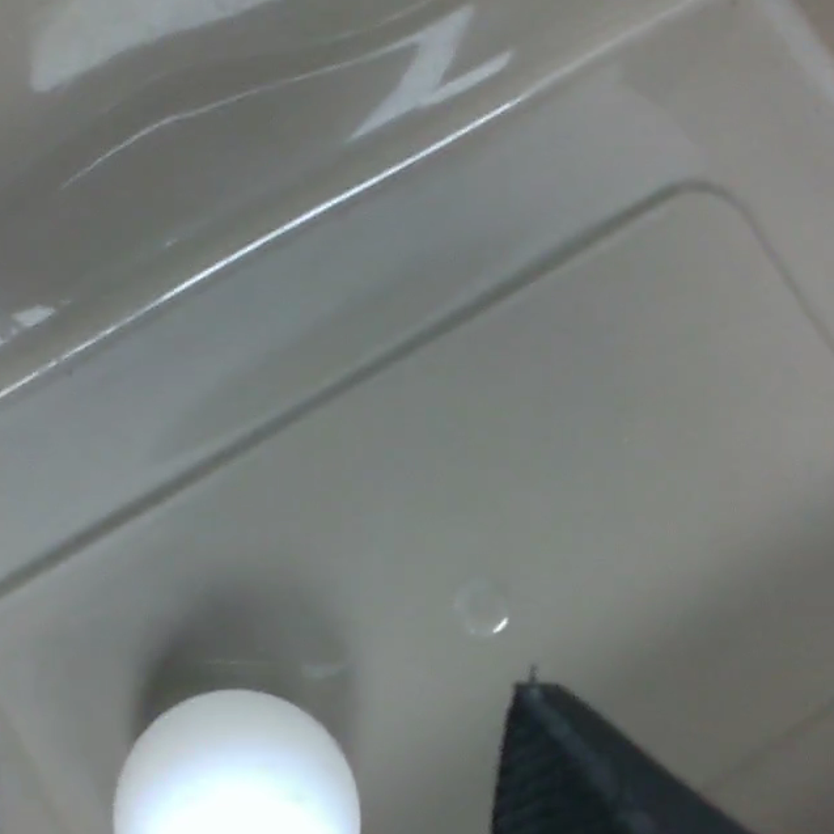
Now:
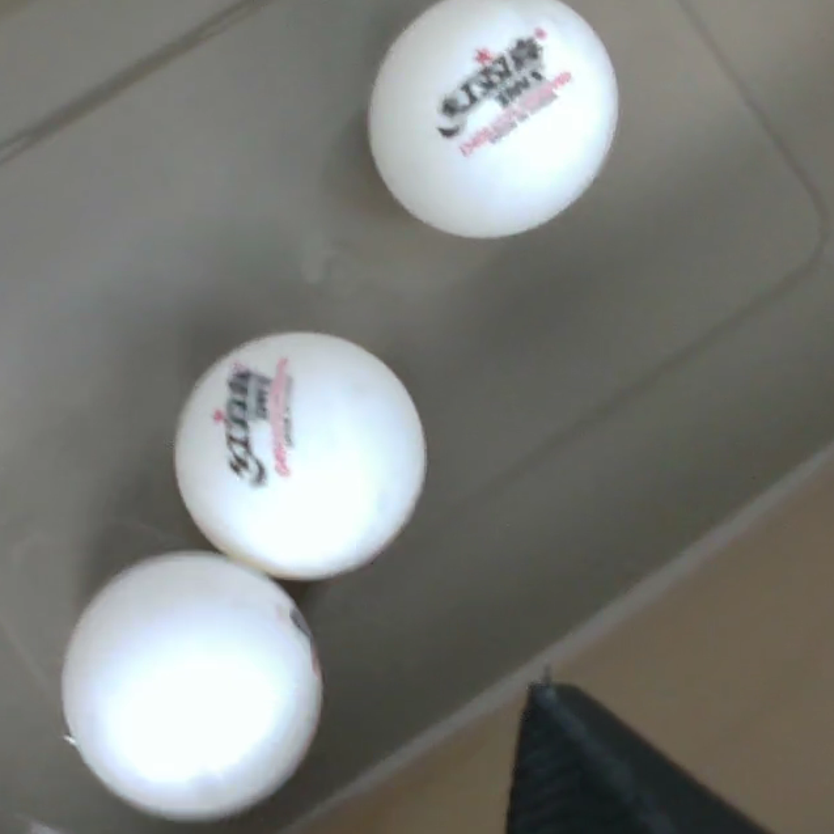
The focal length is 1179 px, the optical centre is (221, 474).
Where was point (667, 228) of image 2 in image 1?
[817, 570]
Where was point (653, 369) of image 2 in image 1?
[804, 714]
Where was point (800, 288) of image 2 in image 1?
out of view
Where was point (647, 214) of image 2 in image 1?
[797, 555]
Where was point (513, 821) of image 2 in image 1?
on the gripper
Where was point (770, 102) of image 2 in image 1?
out of view
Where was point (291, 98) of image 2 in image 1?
[443, 436]
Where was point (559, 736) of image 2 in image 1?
on the gripper
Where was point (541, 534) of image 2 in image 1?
out of view
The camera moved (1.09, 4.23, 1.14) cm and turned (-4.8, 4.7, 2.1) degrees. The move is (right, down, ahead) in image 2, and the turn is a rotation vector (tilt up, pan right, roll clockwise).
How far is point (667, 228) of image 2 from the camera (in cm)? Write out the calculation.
Match in image 1: (817, 570)
Lens distortion: small
Without the rotation = (817, 570) rotated by (4.8, -4.7, -2.1) degrees = (700, 450)
Parallax in y = 450 - 228 = 222 px
Pixels from centre = 450 - 474 = -24 px
Depth = (focal length · move down - pixels from centre · move ahead) / parallax = (1179 · 4.23 - (-24) · 1.14) / 222 = (4987.17 - (-27.36)) / 222 = 5014.53 / 222 = 22.6 cm
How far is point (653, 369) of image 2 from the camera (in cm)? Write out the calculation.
Match in image 1: (804, 714)
Lens distortion: small
Without the rotation = (804, 714) rotated by (4.8, -4.7, -2.1) degrees = (688, 587)
Parallax in y = 587 - 369 = 218 px
Pixels from centre = 587 - 474 = 113 px
Depth = (focal length · move down - pixels from centre · move ahead) / parallax = (1179 · 4.23 - 113 · 1.14) / 218 = (4987.17 - 128.82) / 218 = 4858.35 / 218 = 22.3 cm
